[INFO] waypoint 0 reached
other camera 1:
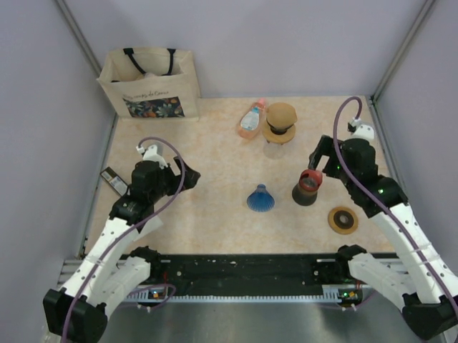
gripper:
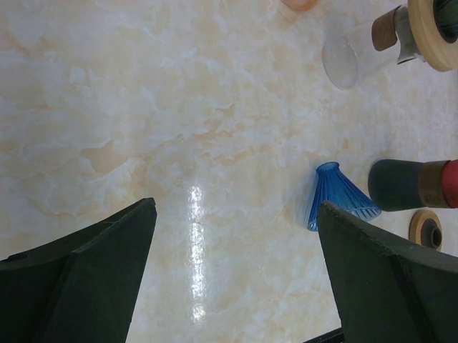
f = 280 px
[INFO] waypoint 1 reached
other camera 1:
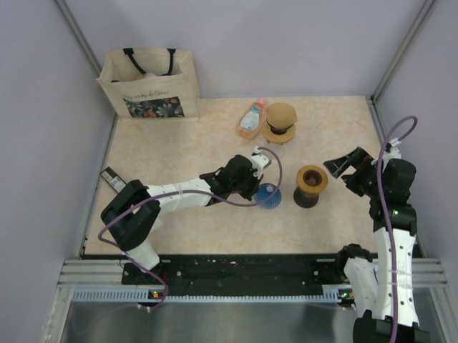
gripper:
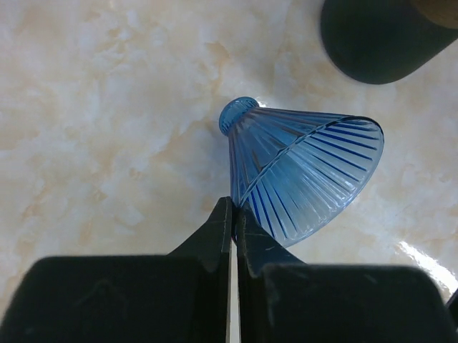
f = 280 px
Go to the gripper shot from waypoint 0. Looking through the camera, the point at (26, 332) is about 6.4 centimeters away.
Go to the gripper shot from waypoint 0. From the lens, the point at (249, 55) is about 35.7 centimeters away.
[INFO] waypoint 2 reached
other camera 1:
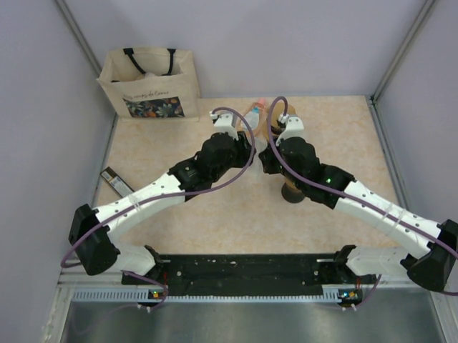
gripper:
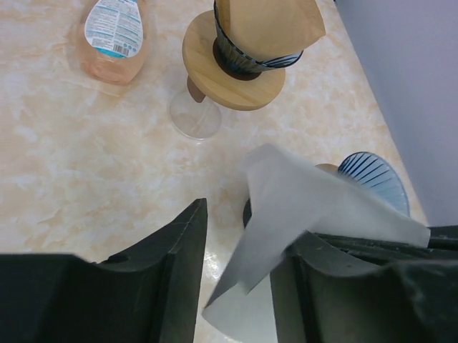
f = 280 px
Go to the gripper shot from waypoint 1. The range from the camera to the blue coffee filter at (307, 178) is 16.6 centimeters.
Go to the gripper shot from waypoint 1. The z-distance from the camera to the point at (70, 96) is 19.5 centimeters.
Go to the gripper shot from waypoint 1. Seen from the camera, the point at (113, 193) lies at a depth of 19.9 centimeters.
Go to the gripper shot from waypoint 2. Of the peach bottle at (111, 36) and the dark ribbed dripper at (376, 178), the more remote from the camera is the peach bottle.
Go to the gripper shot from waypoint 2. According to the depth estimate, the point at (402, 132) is 63.1 centimeters from the camera.
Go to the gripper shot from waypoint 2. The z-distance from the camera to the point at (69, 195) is 33.0 centimeters.
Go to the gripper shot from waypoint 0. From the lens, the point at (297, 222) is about 38.1 centimeters away.
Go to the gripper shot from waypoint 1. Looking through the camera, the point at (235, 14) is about 20.8 centimeters away.
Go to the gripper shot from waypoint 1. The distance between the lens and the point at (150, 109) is 20.1 centimeters.
